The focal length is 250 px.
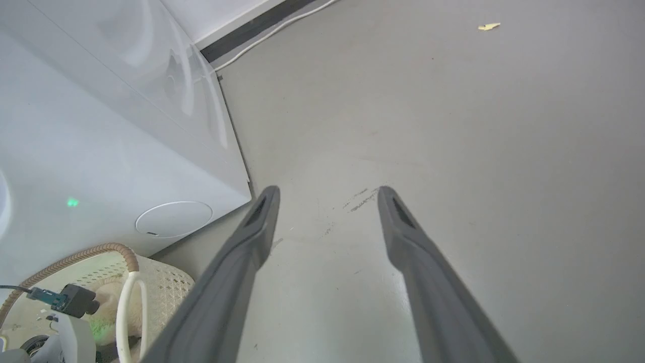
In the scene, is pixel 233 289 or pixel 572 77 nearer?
pixel 233 289

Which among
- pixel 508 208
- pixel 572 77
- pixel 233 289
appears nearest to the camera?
pixel 233 289

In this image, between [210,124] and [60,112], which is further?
[210,124]

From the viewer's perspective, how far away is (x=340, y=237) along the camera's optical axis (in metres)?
0.420

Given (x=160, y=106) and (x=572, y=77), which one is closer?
(x=160, y=106)

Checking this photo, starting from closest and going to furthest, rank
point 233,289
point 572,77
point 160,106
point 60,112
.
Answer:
point 233,289
point 60,112
point 160,106
point 572,77

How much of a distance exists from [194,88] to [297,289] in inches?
16.56

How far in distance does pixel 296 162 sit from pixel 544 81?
0.485 meters

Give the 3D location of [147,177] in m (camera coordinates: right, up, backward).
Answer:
(-0.220, 0.003, -0.311)

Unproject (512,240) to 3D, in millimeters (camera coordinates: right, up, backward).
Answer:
(276, -87, -345)

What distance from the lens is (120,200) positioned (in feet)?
1.061

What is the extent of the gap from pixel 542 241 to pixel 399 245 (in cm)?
38.2

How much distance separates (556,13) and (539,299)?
1.874 feet

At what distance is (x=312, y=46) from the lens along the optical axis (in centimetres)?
64.9

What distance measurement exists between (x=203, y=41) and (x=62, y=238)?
60.2cm

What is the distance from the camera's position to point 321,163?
0.493 metres

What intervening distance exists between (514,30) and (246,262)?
68.7 cm

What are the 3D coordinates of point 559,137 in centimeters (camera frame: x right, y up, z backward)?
(38.6, 6.8, -38.2)

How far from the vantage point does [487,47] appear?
49.6cm

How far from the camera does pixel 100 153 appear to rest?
0.849ft

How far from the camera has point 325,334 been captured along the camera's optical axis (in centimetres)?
36.2

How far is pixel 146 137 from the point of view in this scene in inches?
10.55

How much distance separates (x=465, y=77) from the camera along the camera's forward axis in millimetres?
481
